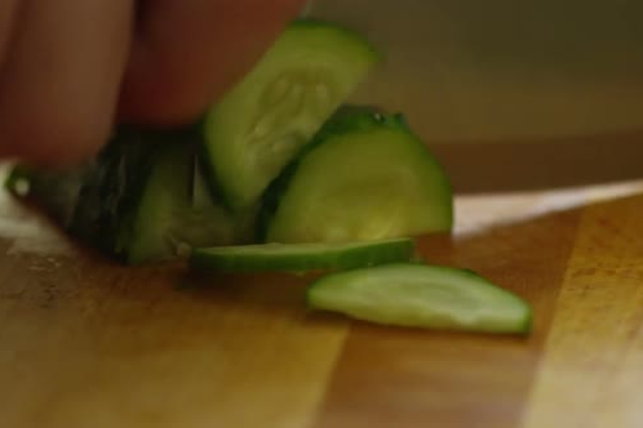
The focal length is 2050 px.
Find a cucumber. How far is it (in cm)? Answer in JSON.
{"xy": [128, 197], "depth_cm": 38.4}
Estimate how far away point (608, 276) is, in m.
0.366
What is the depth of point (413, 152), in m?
0.388
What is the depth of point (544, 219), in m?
0.401
